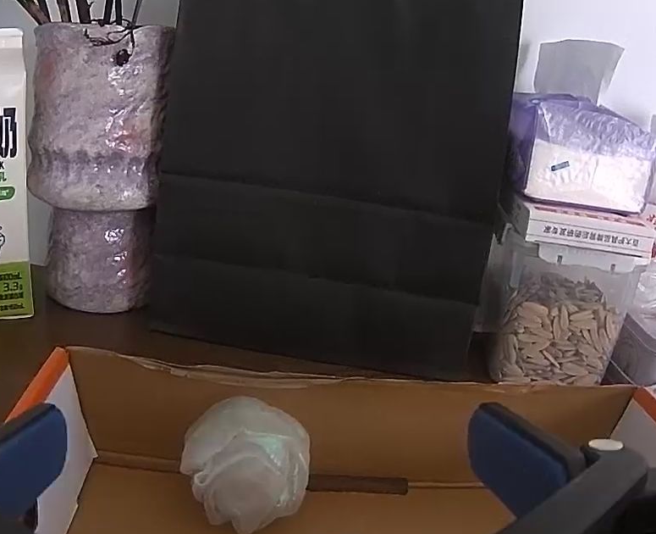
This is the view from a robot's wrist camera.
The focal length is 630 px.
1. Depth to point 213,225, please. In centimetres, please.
47.3 centimetres
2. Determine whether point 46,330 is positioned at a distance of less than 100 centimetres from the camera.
yes
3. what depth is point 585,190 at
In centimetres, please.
41.2 centimetres
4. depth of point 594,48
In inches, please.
16.1 inches
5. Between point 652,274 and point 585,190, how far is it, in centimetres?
15.3 centimetres
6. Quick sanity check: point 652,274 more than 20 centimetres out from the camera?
yes
